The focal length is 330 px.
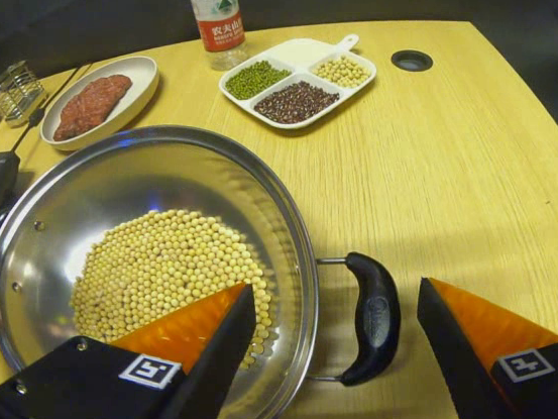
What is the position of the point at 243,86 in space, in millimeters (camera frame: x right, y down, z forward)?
(-46, -163, 356)

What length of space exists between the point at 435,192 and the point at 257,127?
191mm

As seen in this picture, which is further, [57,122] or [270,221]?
[57,122]

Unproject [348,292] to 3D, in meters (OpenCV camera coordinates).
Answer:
(0.045, 0.065, 0.209)

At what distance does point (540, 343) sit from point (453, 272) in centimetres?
12.8

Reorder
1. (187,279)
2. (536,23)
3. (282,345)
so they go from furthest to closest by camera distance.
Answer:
1. (536,23)
2. (187,279)
3. (282,345)

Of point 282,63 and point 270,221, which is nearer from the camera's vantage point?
point 270,221

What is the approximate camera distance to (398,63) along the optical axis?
344mm

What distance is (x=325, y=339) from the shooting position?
0.638 ft

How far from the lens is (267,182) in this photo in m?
0.189

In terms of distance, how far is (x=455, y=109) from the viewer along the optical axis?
11.04 inches

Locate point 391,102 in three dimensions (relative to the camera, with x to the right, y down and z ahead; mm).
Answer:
(117, -126, 306)

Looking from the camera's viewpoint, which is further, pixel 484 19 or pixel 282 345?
pixel 484 19

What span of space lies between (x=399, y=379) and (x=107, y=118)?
18.31 inches

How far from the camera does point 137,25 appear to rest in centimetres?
46.7

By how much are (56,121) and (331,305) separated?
491 mm

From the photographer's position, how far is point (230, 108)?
1.165 feet

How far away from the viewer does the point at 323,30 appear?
1.420 ft

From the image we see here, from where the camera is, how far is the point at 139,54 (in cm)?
51.7

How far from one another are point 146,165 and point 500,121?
0.340 m

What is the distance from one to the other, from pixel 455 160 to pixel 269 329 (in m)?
0.216

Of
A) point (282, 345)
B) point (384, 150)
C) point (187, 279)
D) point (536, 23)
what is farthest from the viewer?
point (536, 23)

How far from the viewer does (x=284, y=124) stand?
0.299 metres
